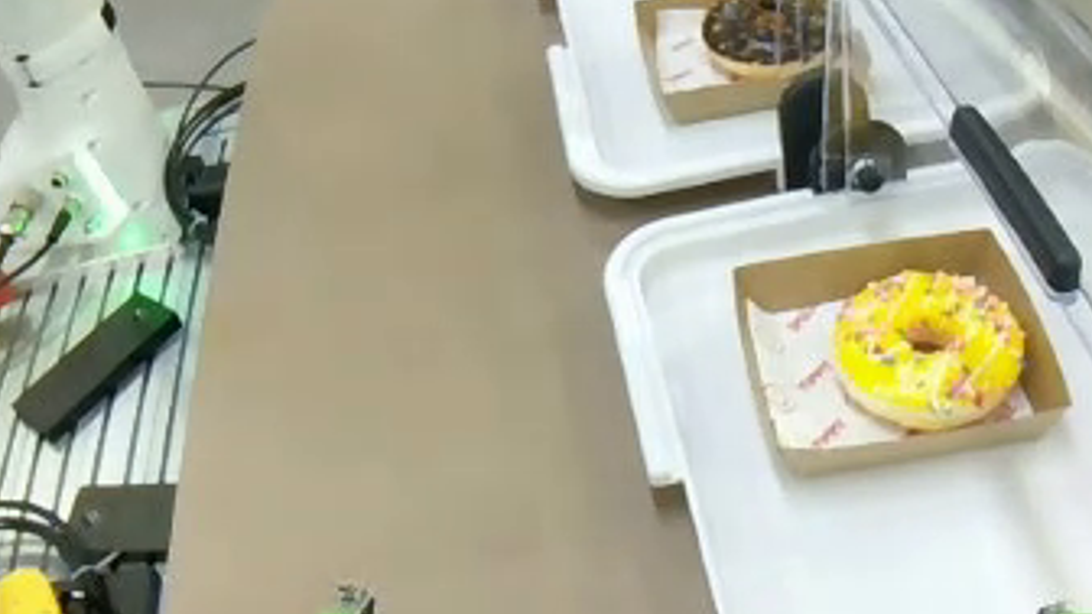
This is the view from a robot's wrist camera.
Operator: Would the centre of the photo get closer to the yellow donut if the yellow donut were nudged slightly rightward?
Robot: No
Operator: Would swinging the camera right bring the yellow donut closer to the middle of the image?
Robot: Yes
